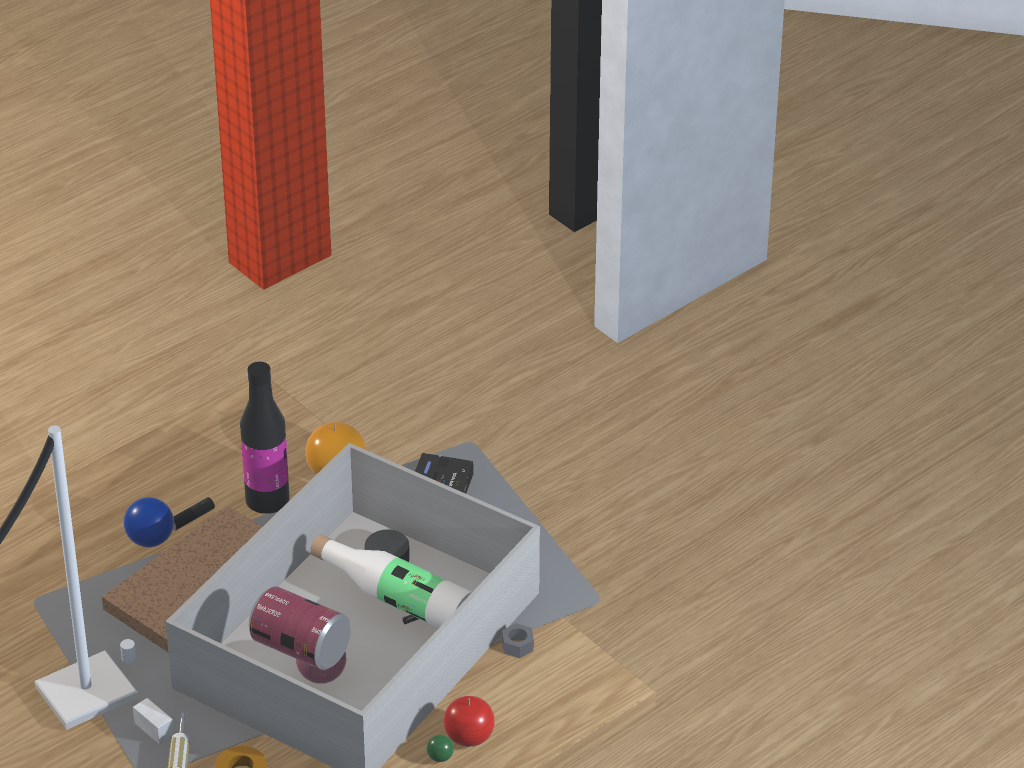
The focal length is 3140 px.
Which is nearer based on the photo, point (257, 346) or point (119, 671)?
point (119, 671)

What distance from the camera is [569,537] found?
16.751 ft

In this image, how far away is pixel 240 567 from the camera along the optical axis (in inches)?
158.63

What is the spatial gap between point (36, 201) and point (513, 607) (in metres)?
2.023

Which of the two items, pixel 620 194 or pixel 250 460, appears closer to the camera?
pixel 250 460

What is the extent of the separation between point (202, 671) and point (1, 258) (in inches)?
74.54

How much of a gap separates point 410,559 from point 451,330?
4.491ft

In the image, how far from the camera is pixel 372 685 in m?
4.002

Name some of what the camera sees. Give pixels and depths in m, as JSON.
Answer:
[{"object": "nut", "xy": [517, 634], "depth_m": 4.063}, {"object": "battery", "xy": [193, 513], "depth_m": 4.229}]

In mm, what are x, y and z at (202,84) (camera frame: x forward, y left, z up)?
(6075, 598, 579)

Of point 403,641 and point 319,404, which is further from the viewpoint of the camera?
point 319,404

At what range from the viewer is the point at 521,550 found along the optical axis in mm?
4034

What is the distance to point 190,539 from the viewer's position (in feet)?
13.699

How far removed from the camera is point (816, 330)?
5509 millimetres

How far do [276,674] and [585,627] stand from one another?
116.7 centimetres

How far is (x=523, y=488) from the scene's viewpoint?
5195 mm

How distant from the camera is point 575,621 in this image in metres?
4.959

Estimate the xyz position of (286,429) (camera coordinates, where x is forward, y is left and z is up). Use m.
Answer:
(4.383, 0.314, -0.063)
